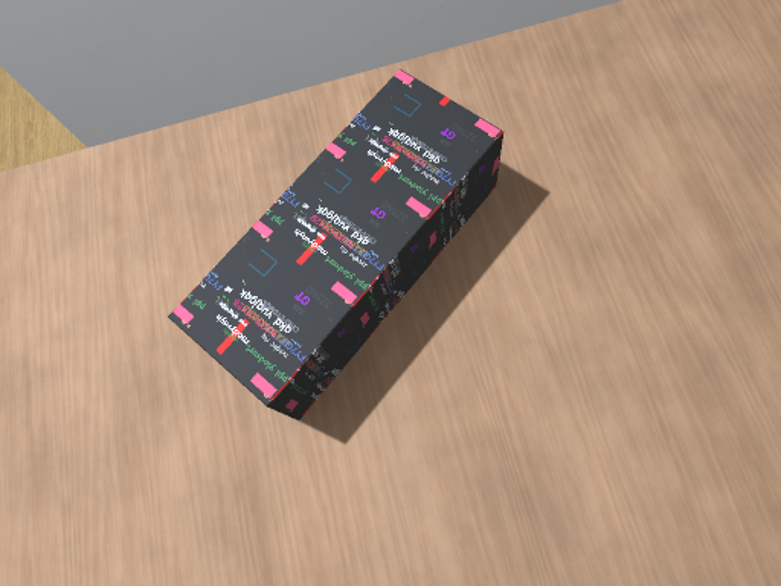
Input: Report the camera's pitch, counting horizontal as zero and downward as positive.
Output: About 70 degrees.
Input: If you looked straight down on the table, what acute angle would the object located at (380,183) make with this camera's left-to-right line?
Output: About 50 degrees.
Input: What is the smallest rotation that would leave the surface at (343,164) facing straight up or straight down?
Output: About 0 degrees.
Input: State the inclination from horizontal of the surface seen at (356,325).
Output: About 90 degrees.
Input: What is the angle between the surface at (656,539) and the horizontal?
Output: About 0 degrees.
